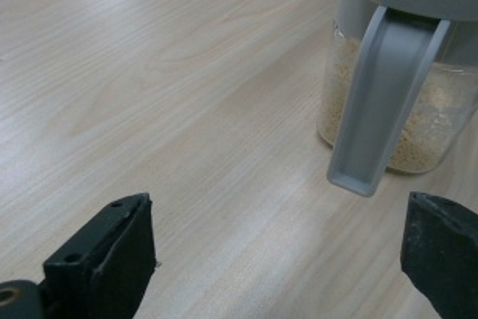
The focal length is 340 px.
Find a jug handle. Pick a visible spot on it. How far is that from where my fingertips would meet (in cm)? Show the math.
Where the fingertips would meet: pixel (281, 209), depth ≈ 11.4 cm
Jug handle: pixel (402, 41), depth ≈ 10.9 cm
Forward = object depth − fingertip depth = 10.9 − 11.4 = -0.5 cm
Right of the fingertips ≈ 3.9 cm
Down from the fingertips ≈ -5.5 cm
Total distance = √(forward² + right² + down²) = √((-0.5)² + 3.9² + (-5.5)²) = 6.8 cm
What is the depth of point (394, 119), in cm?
12.2
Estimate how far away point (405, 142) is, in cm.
16.6
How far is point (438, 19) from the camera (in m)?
0.11
